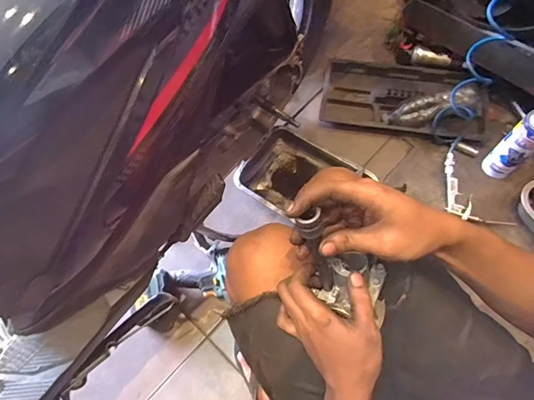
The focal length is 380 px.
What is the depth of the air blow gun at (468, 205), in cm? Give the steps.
Edge pixels: (449, 149), (516, 226)
Actual span ≈ 25.1 cm
Apparent span = √((516 − 449)² + (226 − 149)²) = 102 px
Depth = focal length × actual span / apparent span = 380 × 25.1 / 102 = 93.5 cm
